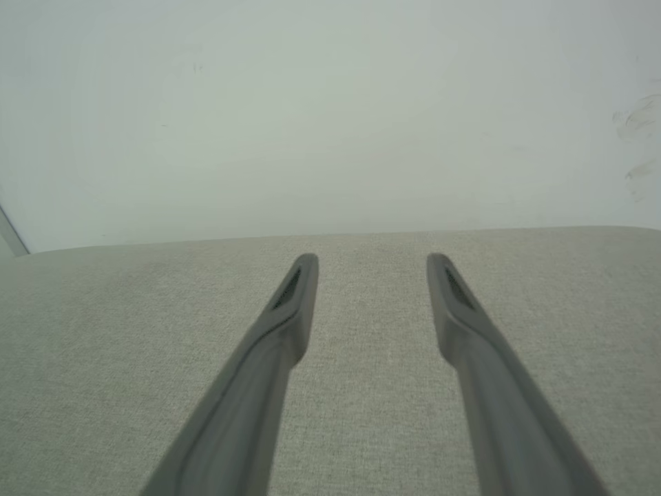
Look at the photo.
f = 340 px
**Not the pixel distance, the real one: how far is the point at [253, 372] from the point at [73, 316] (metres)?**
~0.407 m

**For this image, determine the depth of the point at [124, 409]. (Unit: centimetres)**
~26.1 cm

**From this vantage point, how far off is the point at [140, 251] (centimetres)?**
~55.5 cm

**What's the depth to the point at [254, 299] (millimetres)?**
~360 mm

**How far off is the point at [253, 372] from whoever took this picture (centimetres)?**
~7.2 cm

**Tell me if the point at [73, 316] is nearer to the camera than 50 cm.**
yes

